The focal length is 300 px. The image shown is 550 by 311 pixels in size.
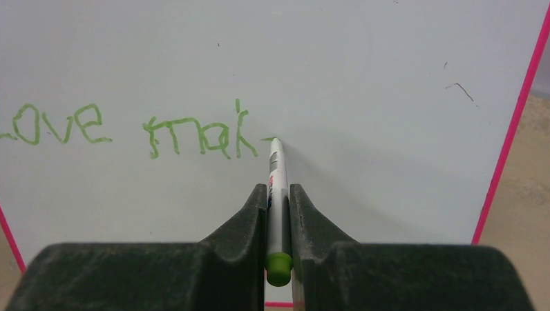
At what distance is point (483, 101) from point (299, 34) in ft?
0.444

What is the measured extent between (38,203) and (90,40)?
5.85 inches

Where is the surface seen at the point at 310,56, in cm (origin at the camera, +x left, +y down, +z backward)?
(-2.4, -6.6, -20.0)

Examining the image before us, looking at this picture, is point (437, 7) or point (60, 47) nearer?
point (437, 7)

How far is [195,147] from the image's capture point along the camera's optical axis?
23.0cm

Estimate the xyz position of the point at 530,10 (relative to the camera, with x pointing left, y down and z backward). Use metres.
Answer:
(-0.160, -0.091, -0.182)

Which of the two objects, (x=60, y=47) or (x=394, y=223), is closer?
(x=60, y=47)

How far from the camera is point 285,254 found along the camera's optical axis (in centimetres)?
9.5

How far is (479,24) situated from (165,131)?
225mm

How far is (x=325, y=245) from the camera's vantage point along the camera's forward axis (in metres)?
0.075

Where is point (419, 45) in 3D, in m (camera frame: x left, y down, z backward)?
(-0.094, -0.072, -0.193)

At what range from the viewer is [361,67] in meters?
0.200

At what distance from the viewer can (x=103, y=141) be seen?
23.2cm

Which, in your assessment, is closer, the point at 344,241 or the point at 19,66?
the point at 344,241

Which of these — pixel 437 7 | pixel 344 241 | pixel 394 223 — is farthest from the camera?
pixel 394 223

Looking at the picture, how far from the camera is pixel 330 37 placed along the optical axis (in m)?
0.195

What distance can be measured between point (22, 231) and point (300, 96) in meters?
0.269

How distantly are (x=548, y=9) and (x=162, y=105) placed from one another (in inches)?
10.23

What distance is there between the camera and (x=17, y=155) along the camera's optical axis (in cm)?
23.9

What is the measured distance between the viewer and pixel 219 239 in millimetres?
80

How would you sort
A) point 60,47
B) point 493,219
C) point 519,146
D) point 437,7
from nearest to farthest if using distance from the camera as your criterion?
1. point 437,7
2. point 60,47
3. point 493,219
4. point 519,146

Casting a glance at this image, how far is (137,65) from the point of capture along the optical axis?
209 mm

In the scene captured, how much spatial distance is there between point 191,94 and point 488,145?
0.719ft
